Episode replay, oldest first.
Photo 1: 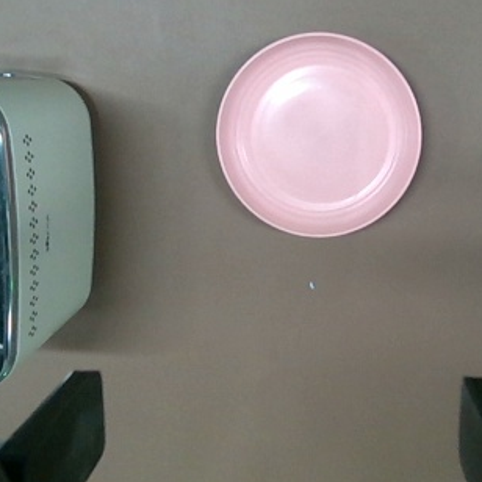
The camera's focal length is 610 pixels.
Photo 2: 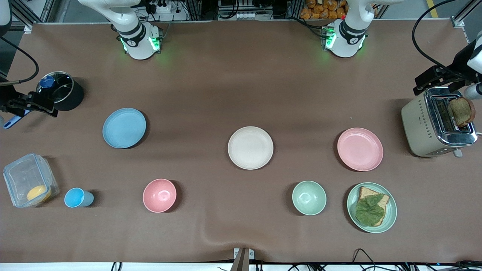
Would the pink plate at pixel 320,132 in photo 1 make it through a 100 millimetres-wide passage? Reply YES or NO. NO.
